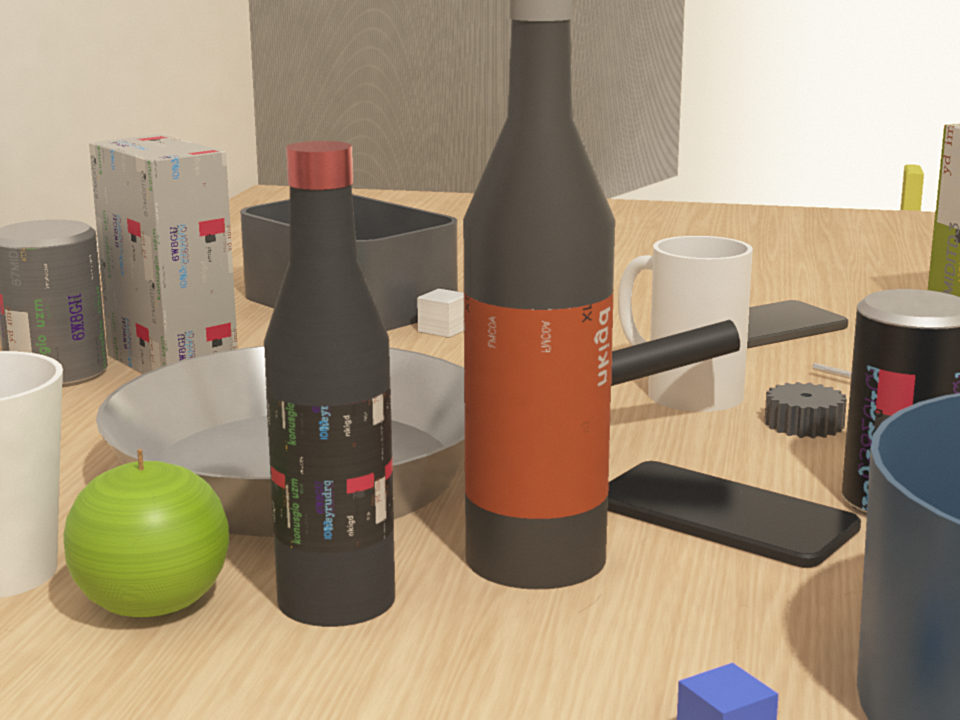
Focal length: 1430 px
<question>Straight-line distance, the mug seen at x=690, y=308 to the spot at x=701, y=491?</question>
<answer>171 mm</answer>
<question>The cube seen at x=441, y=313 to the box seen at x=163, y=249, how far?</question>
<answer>240 mm</answer>
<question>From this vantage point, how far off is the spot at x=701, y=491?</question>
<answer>836 mm</answer>
